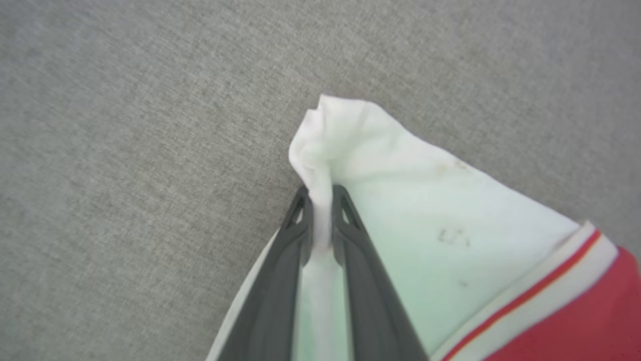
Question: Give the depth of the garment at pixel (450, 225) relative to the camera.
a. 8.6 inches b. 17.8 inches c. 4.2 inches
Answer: c.

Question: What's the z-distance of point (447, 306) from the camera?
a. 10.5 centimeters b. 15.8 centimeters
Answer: a.

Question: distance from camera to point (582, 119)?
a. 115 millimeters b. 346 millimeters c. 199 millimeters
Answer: a.

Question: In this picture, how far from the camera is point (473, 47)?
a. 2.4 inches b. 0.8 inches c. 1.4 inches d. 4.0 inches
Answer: d.

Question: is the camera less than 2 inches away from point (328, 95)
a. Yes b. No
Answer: b.

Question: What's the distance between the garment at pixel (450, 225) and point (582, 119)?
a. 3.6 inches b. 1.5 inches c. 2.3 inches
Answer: a.

